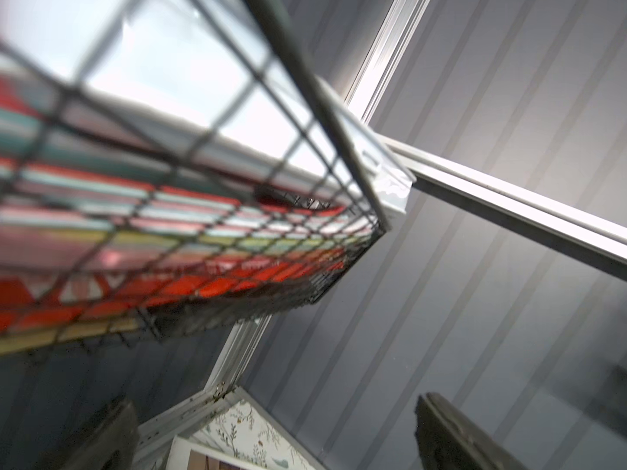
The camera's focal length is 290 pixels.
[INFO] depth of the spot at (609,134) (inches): 16.2
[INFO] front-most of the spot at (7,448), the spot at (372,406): spot at (7,448)
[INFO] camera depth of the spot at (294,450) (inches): 17.9
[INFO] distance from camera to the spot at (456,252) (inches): 17.7
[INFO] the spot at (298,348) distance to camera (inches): 19.6
